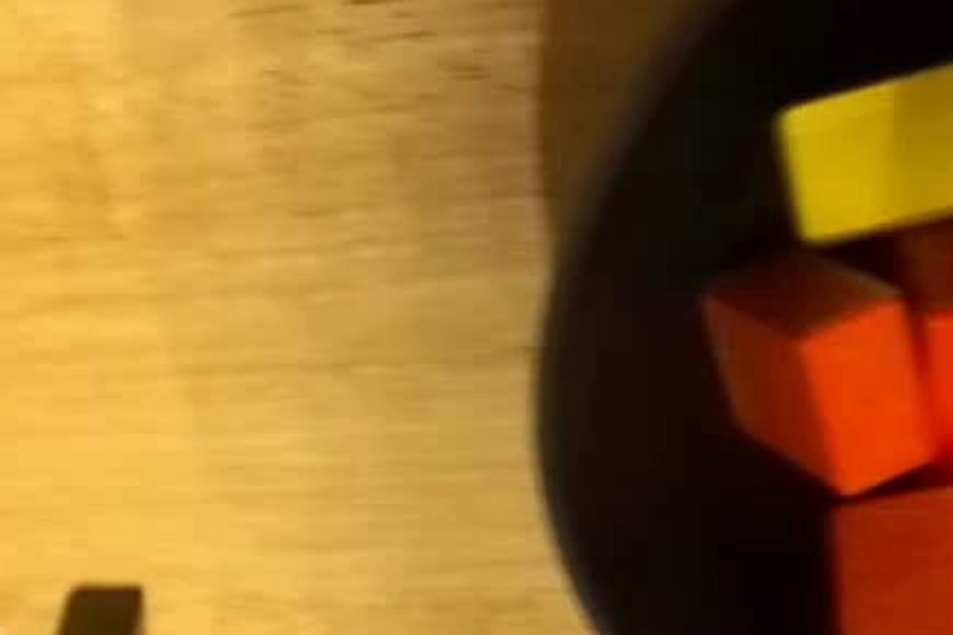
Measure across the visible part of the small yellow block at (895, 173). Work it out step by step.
True size: about 2.0 cm
Endpoints: (876, 85), (907, 224)
Size in pixels = sqrt((907 - 876)^2 + (224 - 85)^2) = 142 px
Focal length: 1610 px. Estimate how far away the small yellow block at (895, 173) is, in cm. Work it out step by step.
Distance = focal length * true size / size in pixels = 1610 * 2.0 / 142 = 22.7 cm
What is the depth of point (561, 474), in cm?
21.4
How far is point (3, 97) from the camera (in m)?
0.263
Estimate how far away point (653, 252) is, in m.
0.244
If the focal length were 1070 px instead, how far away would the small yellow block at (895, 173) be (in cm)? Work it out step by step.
Distance = focal length * true size / size in pixels = 1070 * 2.0 / 142 = 15.1 cm
